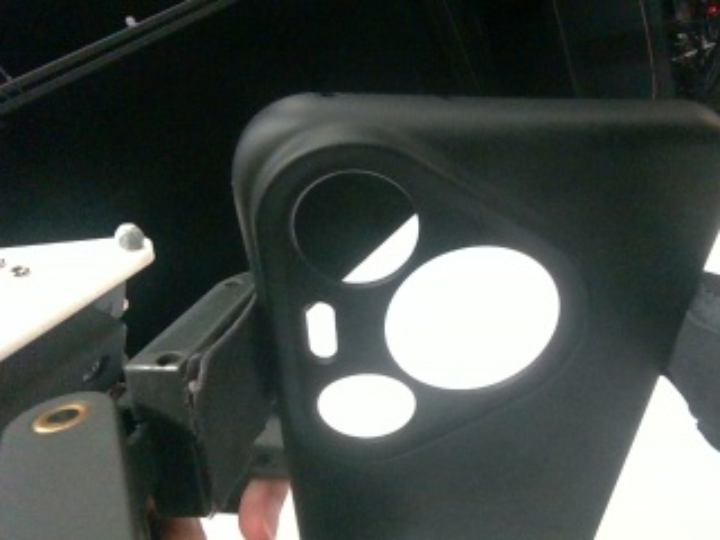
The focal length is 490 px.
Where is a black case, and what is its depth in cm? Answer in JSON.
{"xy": [588, 185], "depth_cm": 7.3}
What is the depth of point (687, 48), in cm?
155.0
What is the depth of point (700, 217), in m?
0.08
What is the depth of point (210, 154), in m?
0.97
